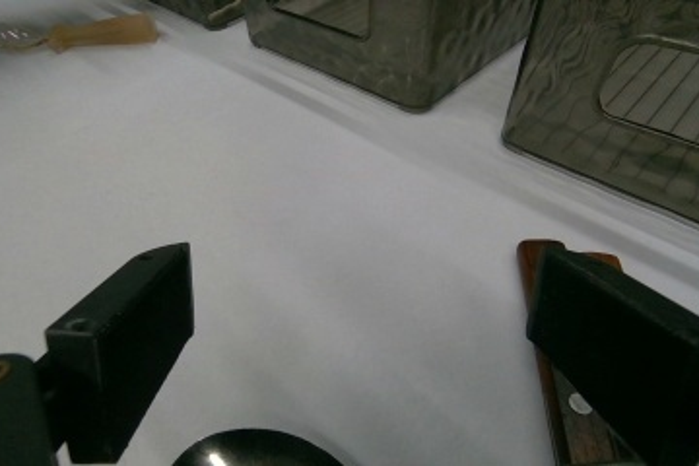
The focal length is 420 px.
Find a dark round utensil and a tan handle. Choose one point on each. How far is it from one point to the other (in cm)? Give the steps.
Dark round utensil: pixel (245, 447), depth: about 11.4 cm
Tan handle: pixel (125, 30), depth: about 30.6 cm
Difference in the image plane: about 23.9 cm
Depth difference = 30.6 - 11.4 = 19.2 cm
Distance = sqrt(difference in the image plane^2 + depth difference^2) = sqrt(23.9^2 + 19.2^2) = 30.7 cm
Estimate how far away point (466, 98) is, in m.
0.230
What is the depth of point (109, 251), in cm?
17.7
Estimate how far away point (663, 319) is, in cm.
6.3
